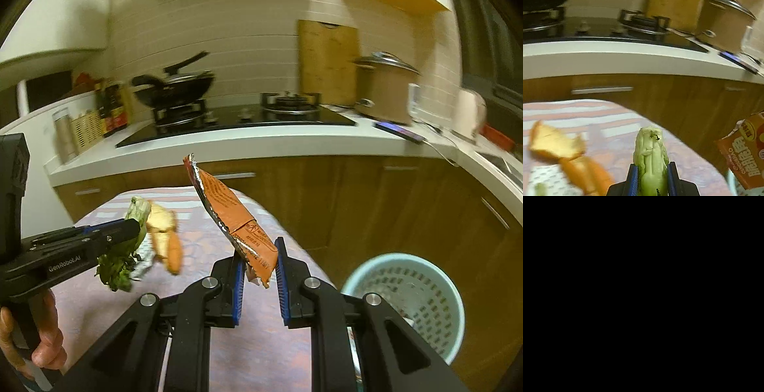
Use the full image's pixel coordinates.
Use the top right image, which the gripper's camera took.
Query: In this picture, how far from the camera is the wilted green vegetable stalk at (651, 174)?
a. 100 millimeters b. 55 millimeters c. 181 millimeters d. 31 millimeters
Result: a. 100 millimeters
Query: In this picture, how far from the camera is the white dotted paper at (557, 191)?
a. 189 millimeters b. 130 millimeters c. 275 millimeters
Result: a. 189 millimeters
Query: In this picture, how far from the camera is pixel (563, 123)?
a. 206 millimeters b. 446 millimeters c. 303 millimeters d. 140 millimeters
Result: c. 303 millimeters
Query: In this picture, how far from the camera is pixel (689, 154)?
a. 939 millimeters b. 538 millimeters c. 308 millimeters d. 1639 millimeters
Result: c. 308 millimeters
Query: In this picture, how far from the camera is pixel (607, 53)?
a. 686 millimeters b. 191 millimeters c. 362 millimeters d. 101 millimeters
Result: c. 362 millimeters
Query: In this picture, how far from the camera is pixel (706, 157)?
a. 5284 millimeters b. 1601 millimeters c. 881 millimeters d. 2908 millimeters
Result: c. 881 millimeters
